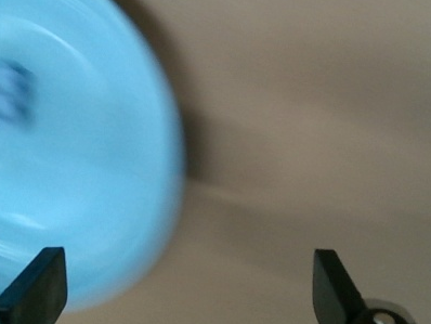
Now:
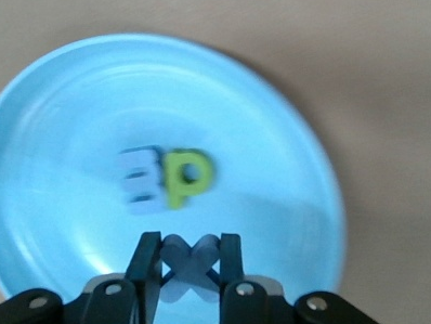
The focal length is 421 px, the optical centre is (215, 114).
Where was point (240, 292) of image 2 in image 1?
on the gripper
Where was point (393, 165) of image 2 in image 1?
[249, 77]
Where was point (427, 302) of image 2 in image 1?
[294, 223]
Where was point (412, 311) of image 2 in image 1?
[281, 233]
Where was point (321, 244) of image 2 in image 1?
[173, 159]
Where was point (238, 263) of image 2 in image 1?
on the gripper
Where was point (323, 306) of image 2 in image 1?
on the gripper
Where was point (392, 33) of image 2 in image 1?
out of view
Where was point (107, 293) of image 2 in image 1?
on the gripper
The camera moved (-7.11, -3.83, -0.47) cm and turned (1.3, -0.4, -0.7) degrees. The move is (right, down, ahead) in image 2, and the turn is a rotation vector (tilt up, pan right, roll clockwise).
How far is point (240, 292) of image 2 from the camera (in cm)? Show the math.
In image 1: it moves with the camera, so can't triangulate
Depth ≈ 11.7 cm
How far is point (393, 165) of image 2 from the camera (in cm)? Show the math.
In image 1: (249, 77)
Lens distortion: small
With the camera's turn undone = (249, 77) rotated by (-1.3, 0.4, 0.7) degrees = (252, 87)
Parallax in x = 252 − 393 = -141 px
Pixels from centre = 252 − 215 = 37 px
Depth = (focal length × move right − pixels from centre × move ahead) / parallax = (421 × (-7.11) − 37 × (-0.47)) / (-141) = (-2993.31 − (-17.39)) / (-141) = -2975.92 / (-141) = 21.1 cm
